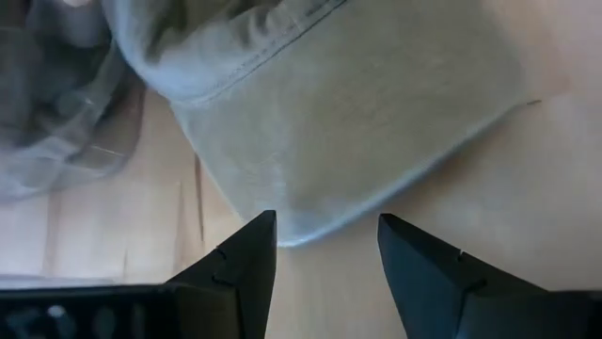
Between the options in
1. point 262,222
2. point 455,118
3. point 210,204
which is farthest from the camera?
point 210,204

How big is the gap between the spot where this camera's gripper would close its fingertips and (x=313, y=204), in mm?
26

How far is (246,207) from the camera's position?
5.86 inches

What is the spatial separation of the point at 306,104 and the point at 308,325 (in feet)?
0.32

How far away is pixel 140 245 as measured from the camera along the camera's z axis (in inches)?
6.91

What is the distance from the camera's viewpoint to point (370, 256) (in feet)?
0.41

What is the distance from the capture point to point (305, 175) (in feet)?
0.45

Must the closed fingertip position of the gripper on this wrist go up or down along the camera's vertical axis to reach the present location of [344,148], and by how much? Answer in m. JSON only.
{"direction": "up", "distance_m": 0.030}

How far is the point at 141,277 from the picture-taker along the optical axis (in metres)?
0.17

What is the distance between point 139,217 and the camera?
18.2 cm

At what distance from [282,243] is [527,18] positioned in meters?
0.14

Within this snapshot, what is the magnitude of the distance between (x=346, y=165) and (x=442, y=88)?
51mm

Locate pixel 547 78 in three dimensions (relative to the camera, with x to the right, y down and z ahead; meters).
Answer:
(0.097, -0.037, 0.119)

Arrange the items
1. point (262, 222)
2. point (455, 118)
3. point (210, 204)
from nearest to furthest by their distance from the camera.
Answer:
1. point (262, 222)
2. point (455, 118)
3. point (210, 204)

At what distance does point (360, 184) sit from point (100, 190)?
176 millimetres

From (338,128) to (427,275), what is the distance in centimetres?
7.9

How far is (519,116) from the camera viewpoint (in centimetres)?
12.0

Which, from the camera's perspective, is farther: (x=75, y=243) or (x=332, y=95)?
(x=75, y=243)

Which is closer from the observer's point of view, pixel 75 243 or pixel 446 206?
pixel 446 206

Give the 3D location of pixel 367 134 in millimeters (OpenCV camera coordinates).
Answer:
(28, -17, 132)

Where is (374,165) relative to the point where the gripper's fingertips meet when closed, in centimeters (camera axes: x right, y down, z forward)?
(2.0, -2.2, 1.9)

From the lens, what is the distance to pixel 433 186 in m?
0.12

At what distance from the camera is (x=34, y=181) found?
21.4 centimetres

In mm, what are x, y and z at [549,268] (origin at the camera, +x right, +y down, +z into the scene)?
(84, 33, 103)

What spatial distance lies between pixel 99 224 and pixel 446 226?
0.660 ft

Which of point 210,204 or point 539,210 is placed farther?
point 210,204

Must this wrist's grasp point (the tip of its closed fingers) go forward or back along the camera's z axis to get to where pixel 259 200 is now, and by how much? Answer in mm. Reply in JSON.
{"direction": "forward", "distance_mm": 36}
